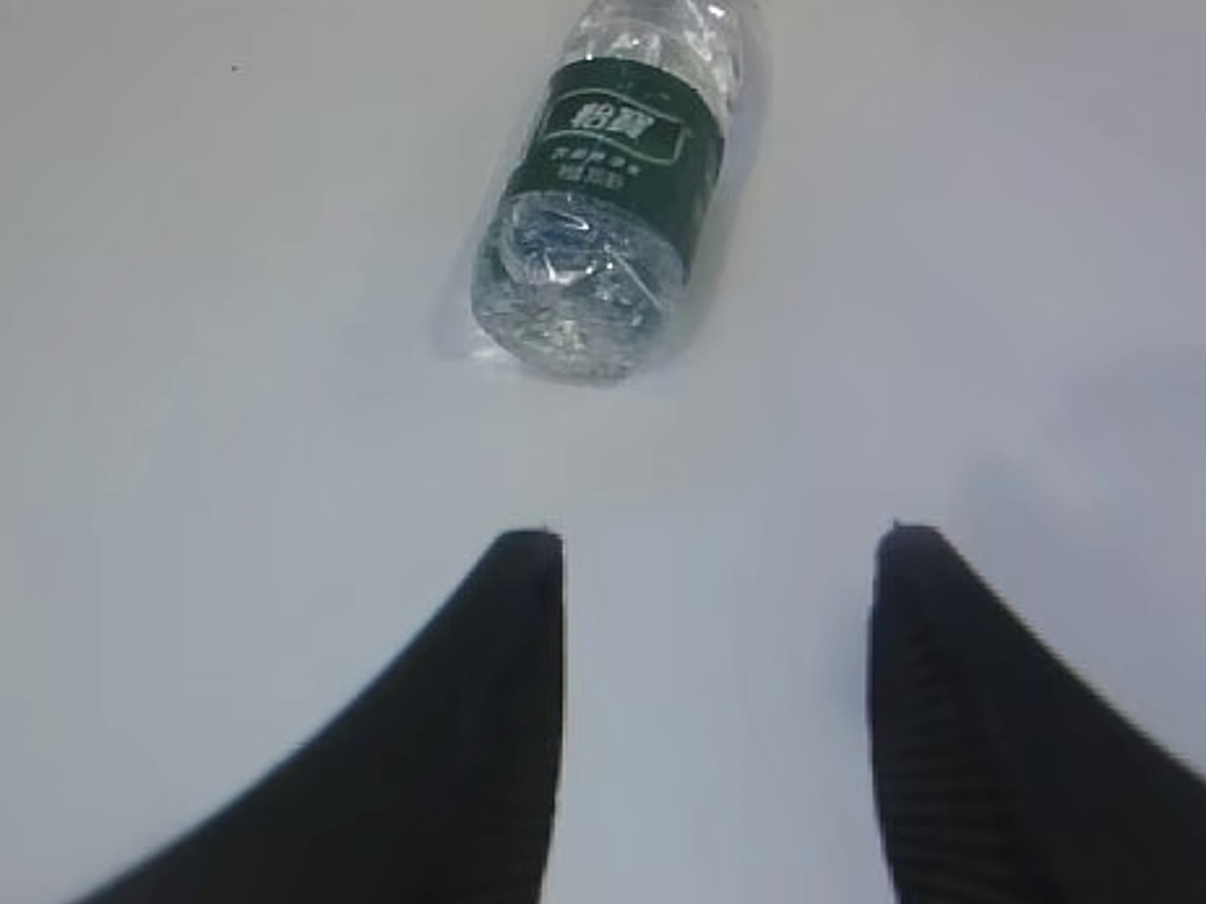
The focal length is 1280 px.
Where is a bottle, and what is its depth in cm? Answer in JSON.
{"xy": [589, 248], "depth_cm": 36.2}
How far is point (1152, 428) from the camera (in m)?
0.367
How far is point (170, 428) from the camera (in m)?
0.409
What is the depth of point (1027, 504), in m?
0.359
